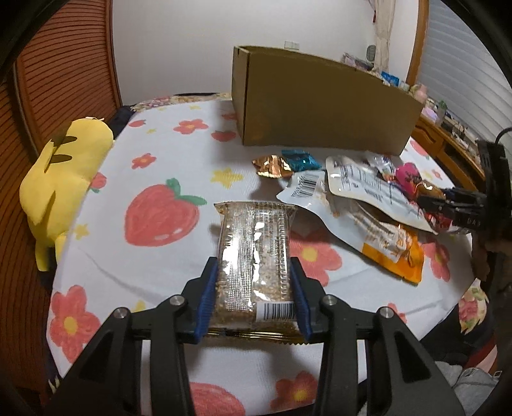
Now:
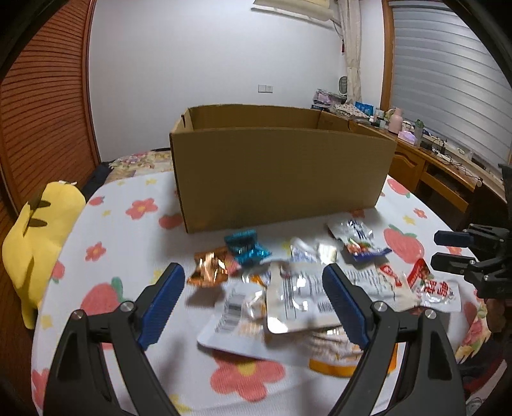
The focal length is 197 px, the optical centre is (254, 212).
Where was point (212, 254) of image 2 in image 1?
[275, 156]
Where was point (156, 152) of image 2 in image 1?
[179, 97]
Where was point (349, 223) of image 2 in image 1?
[383, 159]
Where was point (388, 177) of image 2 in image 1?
[411, 138]
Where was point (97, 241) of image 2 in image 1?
[144, 152]
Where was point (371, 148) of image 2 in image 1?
[402, 102]
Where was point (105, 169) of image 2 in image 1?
[127, 111]
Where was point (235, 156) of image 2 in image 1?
[299, 81]
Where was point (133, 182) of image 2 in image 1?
[175, 108]
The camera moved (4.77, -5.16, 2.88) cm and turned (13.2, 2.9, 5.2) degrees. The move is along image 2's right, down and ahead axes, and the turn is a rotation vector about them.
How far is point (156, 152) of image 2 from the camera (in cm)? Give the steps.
Match in image 1: (179, 97)
Lens distortion: too large to triangulate
Depth ≈ 116.9 cm
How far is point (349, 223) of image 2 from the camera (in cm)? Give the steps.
Match in image 1: (383, 159)
Lens distortion: too large to triangulate
Depth ≈ 23.0 cm
